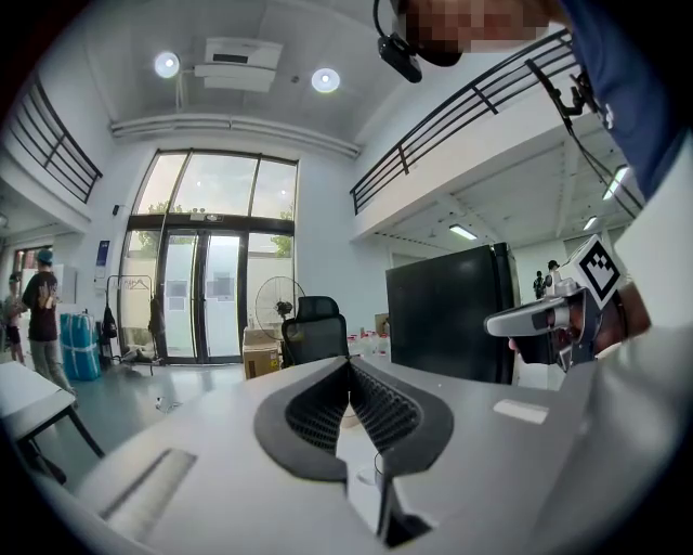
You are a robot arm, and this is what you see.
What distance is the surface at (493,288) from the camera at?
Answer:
11.4 inches
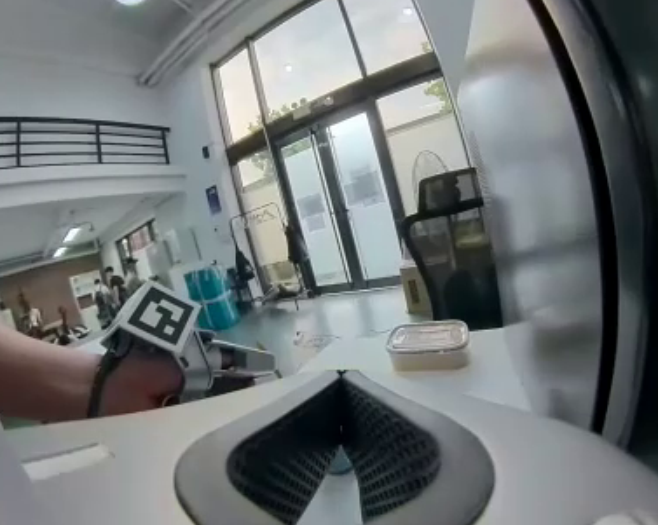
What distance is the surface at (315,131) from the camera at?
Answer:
132.1 inches
